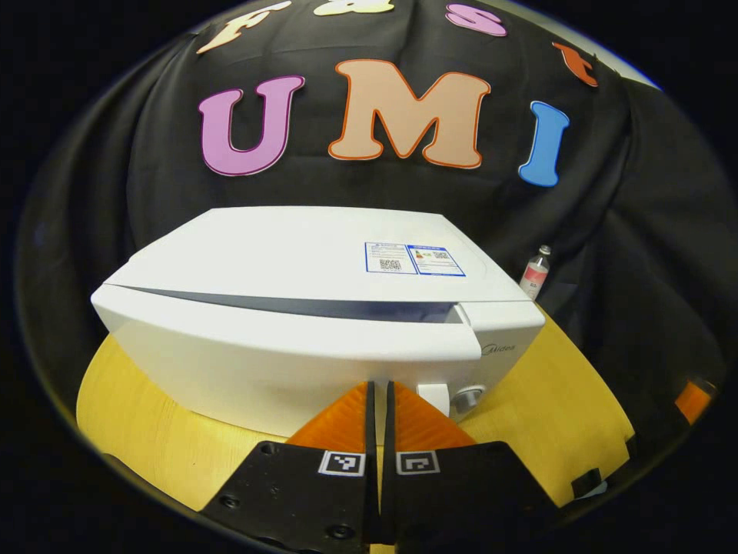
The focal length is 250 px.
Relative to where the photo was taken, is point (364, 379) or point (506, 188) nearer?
point (364, 379)

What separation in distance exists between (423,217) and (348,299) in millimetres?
233

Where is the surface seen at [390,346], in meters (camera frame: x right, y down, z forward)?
(0.011, 0.041, 0.122)

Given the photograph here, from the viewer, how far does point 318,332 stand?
0.413ft

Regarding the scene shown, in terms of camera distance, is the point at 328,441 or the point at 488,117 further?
the point at 488,117

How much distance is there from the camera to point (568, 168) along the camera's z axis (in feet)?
1.416

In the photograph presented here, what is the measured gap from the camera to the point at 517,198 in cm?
51.3

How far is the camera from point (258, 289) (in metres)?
0.152

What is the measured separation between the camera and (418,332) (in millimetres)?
131

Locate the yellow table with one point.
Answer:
(144, 431)

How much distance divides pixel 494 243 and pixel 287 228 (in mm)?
543

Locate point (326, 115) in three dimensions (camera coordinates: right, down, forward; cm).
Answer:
(-9.8, -39.9, 42.3)

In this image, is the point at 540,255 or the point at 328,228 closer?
the point at 328,228

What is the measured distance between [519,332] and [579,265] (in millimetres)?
766

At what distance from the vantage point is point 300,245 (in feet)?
0.713

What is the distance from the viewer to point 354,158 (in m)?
0.480

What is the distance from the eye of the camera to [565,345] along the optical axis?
0.405 meters

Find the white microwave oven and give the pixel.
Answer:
(290,308)

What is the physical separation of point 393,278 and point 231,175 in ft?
1.882
